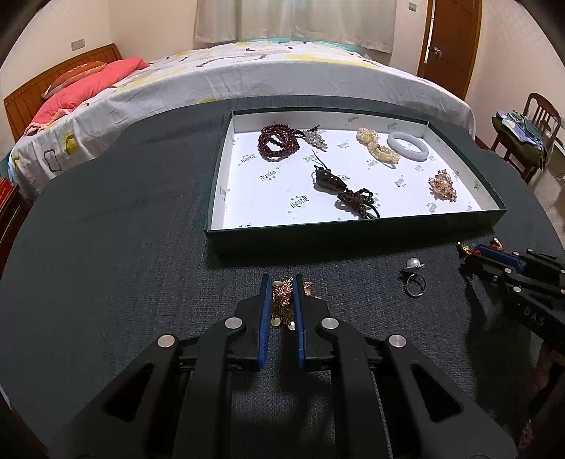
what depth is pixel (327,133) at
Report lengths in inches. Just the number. 11.1
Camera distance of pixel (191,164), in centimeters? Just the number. 23.8
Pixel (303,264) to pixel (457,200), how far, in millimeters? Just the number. 217
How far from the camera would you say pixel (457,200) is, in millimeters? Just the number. 206
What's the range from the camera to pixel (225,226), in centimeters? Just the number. 17.7
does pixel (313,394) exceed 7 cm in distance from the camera Yes
